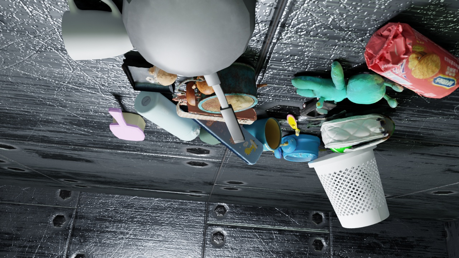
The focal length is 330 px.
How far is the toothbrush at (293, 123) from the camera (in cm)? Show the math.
Opposite edges: (288, 114), (298, 135)
Real size across the line of sight ~ 6.2 cm
Apparent size = sqrt((298 - 288)**2 + (135 - 114)**2) = 23 px
Distance = focal length * real size / apparent size = 330 * 6.2 / 23 = 89.0 cm
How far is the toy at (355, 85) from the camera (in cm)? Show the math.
Opposite edges: (296, 90), (403, 87)
Real size across the line of sight ~ 20.0 cm
Apparent size = sqrt((403 - 296)**2 + (90 - 87)**2) = 107 px
Distance = focal length * real size / apparent size = 330 * 20.0 / 107 = 61.7 cm
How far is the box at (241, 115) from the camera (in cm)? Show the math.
Opposite edges: (176, 104), (255, 120)
Real size across the line of sight ~ 17.4 cm
Apparent size = sqrt((255 - 176)**2 + (120 - 104)**2) = 81 px
Distance = focal length * real size / apparent size = 330 * 17.4 / 81 = 70.9 cm
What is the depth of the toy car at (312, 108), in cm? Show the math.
Opposite edges: (300, 114), (336, 105)
Real size across the line of sight ~ 8.3 cm
Apparent size = sqrt((336 - 300)**2 + (114 - 105)**2) = 37 px
Distance = focal length * real size / apparent size = 330 * 8.3 / 37 = 74.0 cm
